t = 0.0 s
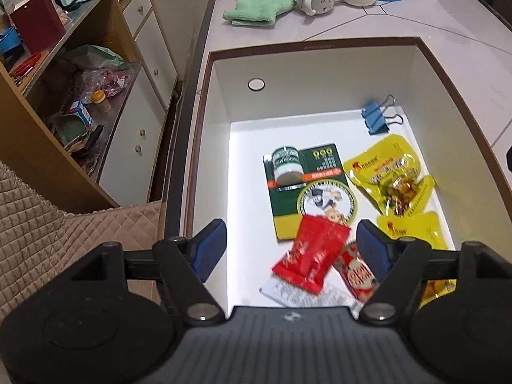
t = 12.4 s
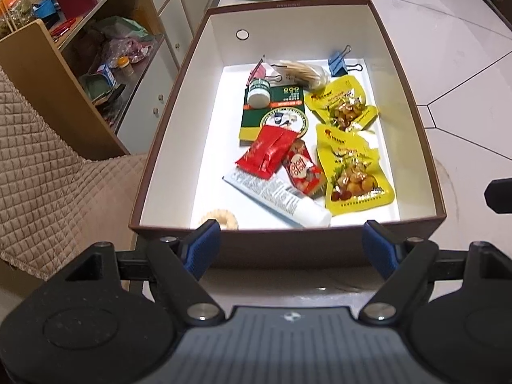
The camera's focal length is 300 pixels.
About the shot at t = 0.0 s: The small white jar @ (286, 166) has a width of 0.030 m.
